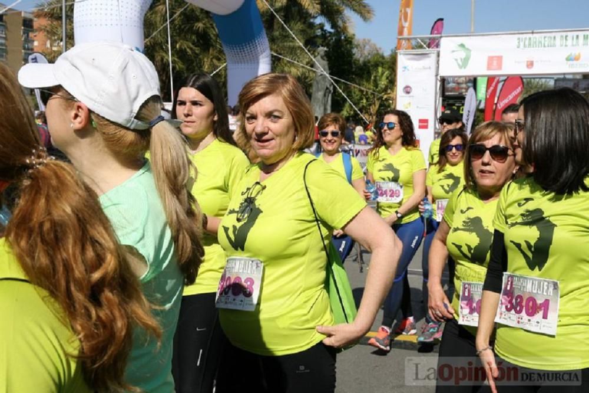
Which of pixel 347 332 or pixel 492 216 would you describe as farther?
pixel 492 216

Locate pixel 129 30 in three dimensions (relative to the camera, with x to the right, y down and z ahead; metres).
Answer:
(-1.69, -1.70, 6.05)

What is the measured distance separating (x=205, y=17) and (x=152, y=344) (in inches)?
1130

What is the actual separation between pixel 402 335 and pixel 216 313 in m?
2.93

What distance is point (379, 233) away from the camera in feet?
7.34

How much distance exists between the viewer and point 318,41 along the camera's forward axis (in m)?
32.0

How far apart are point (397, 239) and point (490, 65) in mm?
12485

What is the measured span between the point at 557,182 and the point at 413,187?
341 centimetres

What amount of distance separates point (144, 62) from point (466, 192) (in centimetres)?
227

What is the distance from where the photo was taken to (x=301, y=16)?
29.5 m

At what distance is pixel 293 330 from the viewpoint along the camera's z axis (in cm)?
234

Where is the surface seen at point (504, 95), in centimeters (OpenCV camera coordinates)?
(640, -308, 1795)

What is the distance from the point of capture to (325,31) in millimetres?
34125

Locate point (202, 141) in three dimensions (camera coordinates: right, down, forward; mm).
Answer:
(-524, -310, 3350)

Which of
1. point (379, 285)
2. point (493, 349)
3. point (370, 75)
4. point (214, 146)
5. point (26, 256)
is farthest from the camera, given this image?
point (370, 75)

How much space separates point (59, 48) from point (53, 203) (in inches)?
973

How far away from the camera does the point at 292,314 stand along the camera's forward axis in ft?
7.67

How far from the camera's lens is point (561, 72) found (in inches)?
520

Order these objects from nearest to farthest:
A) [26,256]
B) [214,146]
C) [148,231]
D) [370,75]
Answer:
1. [26,256]
2. [148,231]
3. [214,146]
4. [370,75]

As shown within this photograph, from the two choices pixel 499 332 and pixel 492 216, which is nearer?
pixel 499 332

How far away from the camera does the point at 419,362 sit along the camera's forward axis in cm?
483

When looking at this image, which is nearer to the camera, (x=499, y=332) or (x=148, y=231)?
(x=148, y=231)

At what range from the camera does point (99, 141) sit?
5.24ft
